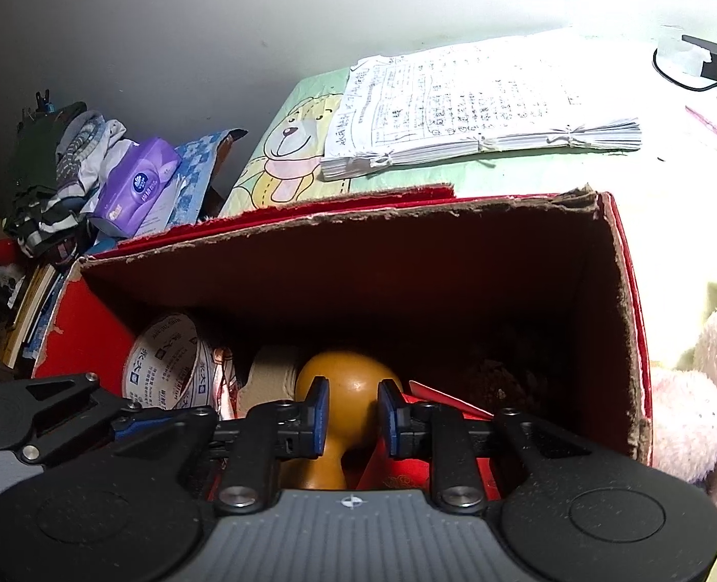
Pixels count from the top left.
the surface at x=445, y=127 distance from lens (m): 0.292
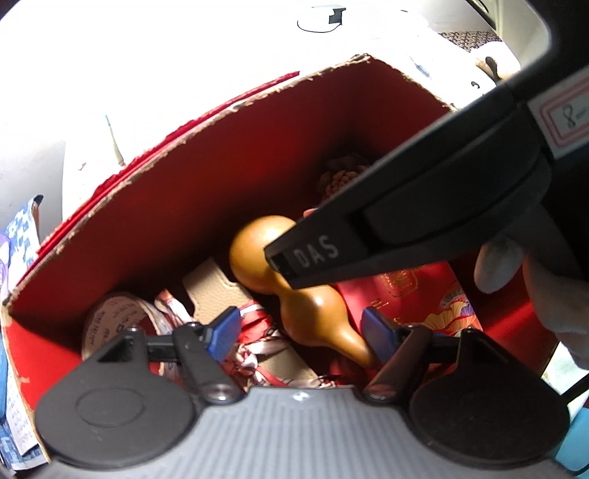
the surface at x=172, y=418 distance from lens (m): 0.047
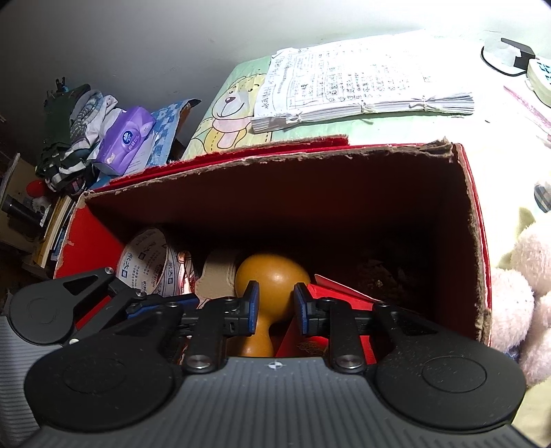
the surface at x=170, y=18 distance from lens (m): 0.359
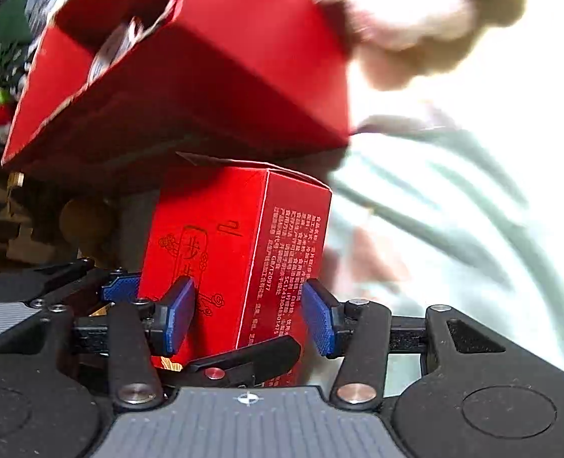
the surface at x=338, y=78 distance from lens (m): 0.205
